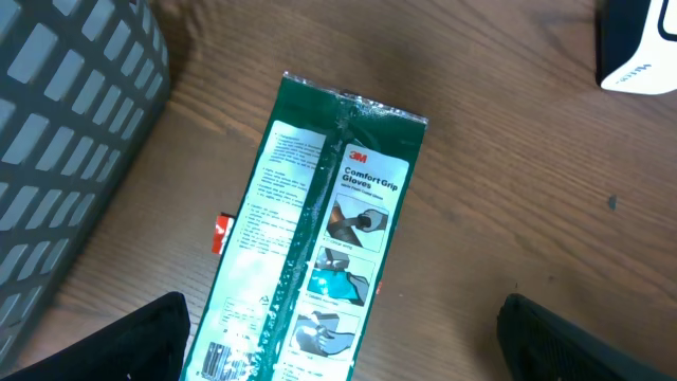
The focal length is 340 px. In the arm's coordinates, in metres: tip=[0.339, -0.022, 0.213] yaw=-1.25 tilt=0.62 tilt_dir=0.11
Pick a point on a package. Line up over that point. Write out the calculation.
Package: at (282, 324)
Going straight down, the gripper lands at: (305, 266)
Gap right in the picture ≈ -0.018 m
Gap up in the picture ≈ -0.047 m
Picture right, in the arm's axes = (cos(yaw), sin(yaw)) = (cos(-1.25), sin(-1.25)) = (0.315, -0.949)
Picture up, in the arm's axes = (-sin(yaw), cos(yaw)) = (0.949, 0.315)
Move = gap right × picture right + gap up × picture up = -0.018 × (0.315, -0.949) + (-0.047) × (0.949, 0.315) = (-0.050, 0.002) m
Target = tip + move = (0.339, -0.022) + (-0.050, 0.002) = (0.289, -0.020) m
Length of the move = √((-0.050)² + 0.002²) = 0.050 m
Lined up already (within 0.02 m)? 0.050 ≥ 0.02, so no
